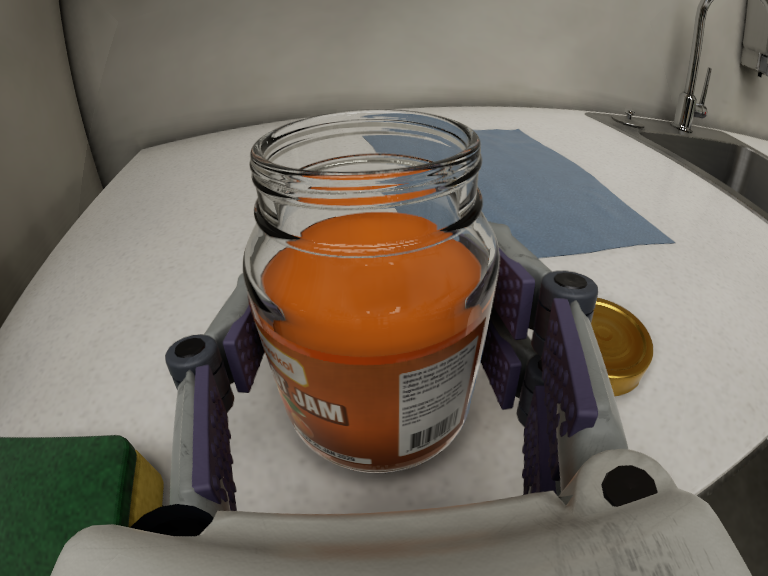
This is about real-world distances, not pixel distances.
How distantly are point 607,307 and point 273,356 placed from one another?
0.584 ft

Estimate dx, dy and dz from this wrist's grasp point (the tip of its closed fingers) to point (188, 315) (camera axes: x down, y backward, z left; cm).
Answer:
(1.1, -8.5, 11.4)

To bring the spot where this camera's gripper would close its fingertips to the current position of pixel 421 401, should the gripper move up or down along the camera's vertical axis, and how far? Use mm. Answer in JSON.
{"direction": "down", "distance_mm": 24}

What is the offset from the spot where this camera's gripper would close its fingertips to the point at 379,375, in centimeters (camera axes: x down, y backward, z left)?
(1.4, 4.2, -0.2)

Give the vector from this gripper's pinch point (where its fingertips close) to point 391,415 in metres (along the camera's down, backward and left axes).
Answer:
(0.028, 0.031, -0.005)

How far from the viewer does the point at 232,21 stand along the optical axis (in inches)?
17.74

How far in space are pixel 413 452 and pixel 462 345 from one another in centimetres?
4.5

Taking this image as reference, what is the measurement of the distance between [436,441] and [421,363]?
0.044 meters

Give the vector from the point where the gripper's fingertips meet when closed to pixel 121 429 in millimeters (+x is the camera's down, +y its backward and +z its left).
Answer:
(62, -21, 123)

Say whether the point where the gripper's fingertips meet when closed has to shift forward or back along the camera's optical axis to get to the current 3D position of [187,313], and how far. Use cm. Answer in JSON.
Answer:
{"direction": "forward", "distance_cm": 8.6}

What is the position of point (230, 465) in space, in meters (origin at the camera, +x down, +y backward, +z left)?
(0.039, -0.076, 0.034)

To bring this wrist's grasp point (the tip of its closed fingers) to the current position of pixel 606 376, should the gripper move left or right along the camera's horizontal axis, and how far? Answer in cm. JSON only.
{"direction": "right", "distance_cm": 4.5}

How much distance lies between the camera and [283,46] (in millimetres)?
494

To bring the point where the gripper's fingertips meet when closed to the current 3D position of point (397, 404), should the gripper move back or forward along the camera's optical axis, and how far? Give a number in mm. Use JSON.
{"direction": "back", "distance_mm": 34}

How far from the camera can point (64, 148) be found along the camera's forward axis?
41.3 cm

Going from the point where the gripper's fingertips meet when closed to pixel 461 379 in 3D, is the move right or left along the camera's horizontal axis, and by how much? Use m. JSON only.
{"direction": "right", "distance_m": 0.024}

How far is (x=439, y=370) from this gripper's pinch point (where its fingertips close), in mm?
43

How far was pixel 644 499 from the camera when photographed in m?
0.035

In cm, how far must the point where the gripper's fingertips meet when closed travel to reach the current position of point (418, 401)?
4.2

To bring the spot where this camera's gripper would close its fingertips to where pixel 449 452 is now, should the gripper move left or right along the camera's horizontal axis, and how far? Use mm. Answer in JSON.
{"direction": "right", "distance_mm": 30}
